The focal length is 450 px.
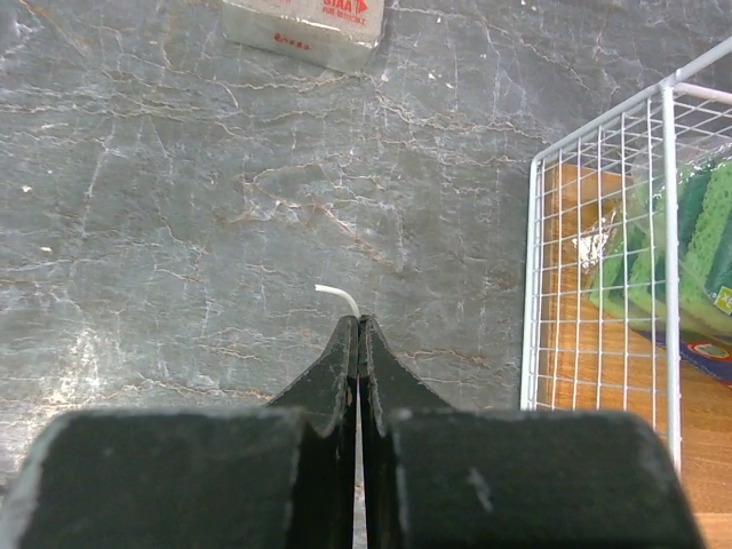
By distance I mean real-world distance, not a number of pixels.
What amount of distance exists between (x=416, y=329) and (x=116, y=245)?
13.6 cm

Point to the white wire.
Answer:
(332,291)

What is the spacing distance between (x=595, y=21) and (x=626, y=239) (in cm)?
16.4

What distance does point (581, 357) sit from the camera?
19.9 centimetres

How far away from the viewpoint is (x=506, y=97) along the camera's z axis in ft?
0.782

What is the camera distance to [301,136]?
20.8 centimetres

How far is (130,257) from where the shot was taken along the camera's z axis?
0.185 m

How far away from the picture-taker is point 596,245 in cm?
19.0

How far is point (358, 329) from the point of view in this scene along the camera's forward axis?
0.133m

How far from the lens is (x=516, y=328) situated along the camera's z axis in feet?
0.734

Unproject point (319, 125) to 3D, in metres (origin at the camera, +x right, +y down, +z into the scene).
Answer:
(-0.021, -0.071, 0.211)

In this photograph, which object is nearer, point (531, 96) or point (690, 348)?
point (690, 348)

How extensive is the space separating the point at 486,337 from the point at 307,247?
0.098 meters

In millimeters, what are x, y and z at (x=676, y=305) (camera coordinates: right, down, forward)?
(102, 10, 145)

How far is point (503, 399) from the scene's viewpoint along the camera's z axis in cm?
21.8

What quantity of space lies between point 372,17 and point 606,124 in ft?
0.365

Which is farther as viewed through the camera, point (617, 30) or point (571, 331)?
point (617, 30)

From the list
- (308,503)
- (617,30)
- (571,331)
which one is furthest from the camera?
(617,30)
